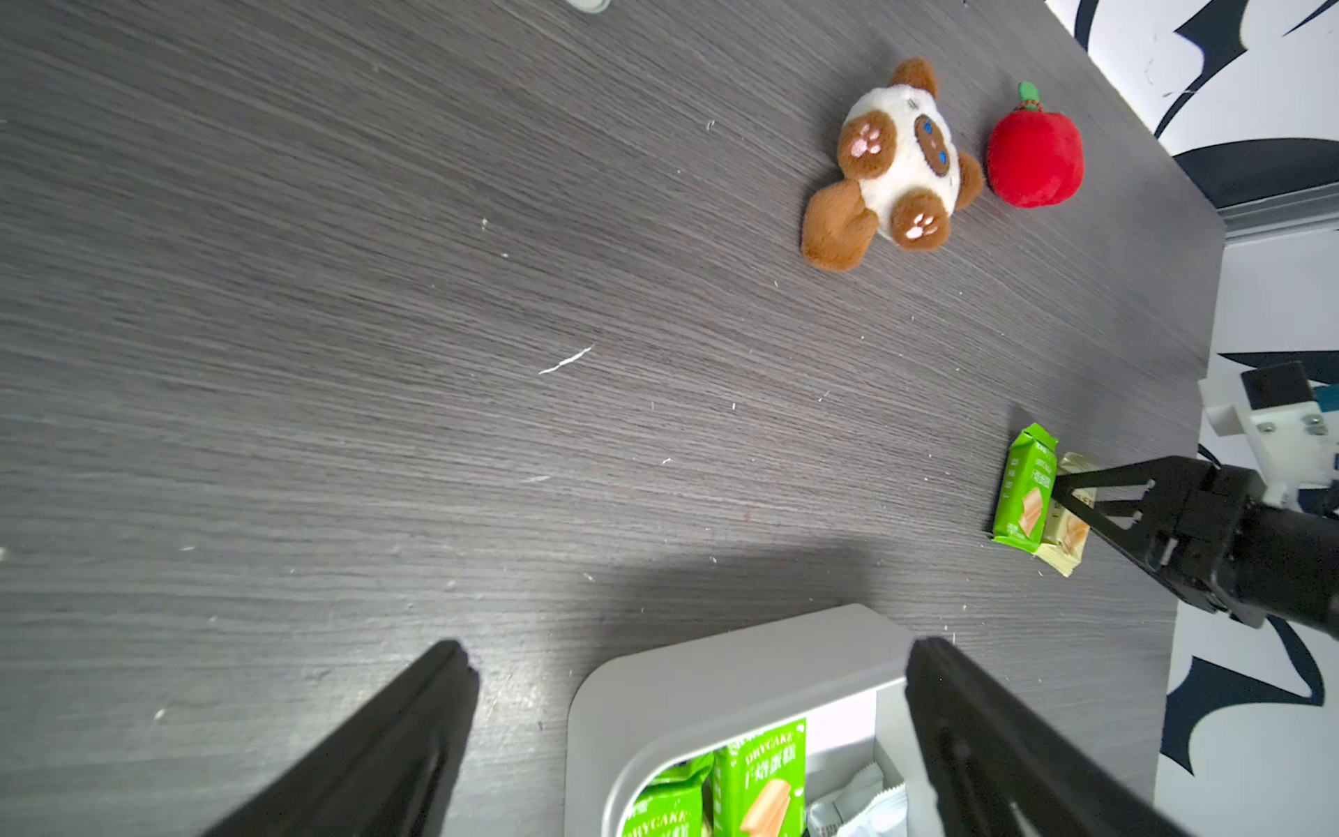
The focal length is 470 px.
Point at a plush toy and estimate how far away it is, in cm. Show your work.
Position in the image: (899, 196)
Opposite edges: (839, 141), (949, 220)
Span in pixels = sqrt((949 - 839)**2 + (220 - 141)**2) = 135 px
Physical span ~ 6.7 cm
Depth = focal length * physical span / span in pixels = 470 * 6.7 / 135 = 23.3 cm
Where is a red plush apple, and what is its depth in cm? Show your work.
Position in the image: (1034, 155)
Opposite edges: (994, 128), (1081, 179)
Span in pixels = sqrt((1081 - 994)**2 + (179 - 128)**2) = 101 px
Physical span ~ 6.5 cm
Depth = focal length * physical span / span in pixels = 470 * 6.5 / 101 = 30.2 cm
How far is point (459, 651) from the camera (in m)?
0.096
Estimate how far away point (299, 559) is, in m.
0.155
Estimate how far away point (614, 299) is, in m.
0.201
